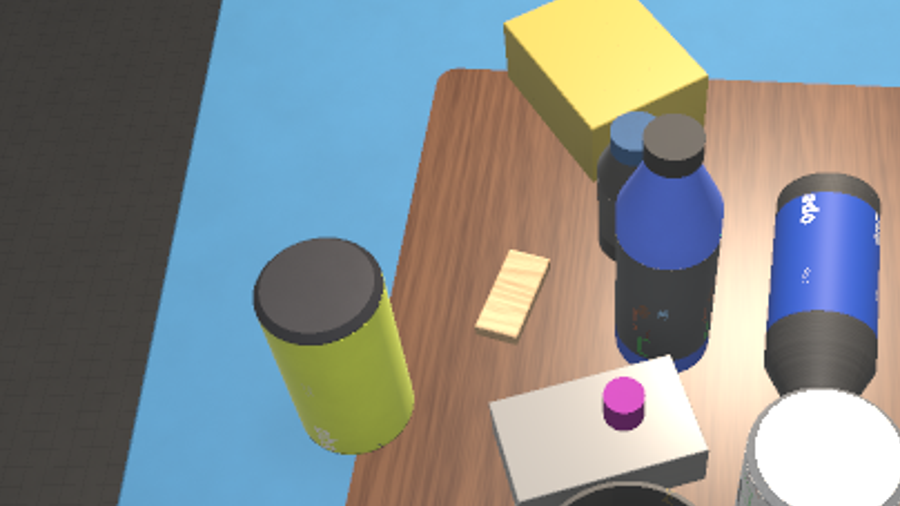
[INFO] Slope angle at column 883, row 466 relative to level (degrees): 0
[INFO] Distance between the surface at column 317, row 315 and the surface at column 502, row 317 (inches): 6.2
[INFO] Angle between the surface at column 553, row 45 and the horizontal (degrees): 0
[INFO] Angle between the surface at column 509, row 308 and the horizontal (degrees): 0
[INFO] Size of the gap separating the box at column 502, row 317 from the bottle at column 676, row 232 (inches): 2.0
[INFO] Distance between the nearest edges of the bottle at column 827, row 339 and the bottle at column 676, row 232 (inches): 1.2
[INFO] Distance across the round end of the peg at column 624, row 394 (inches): 0.9
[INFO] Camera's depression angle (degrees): 52
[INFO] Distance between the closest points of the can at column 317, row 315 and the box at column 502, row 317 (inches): 2.0
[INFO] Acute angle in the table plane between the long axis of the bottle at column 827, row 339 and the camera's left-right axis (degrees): 78
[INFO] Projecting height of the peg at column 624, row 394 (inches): 0.8
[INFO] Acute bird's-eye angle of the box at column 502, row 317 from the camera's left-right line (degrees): 68
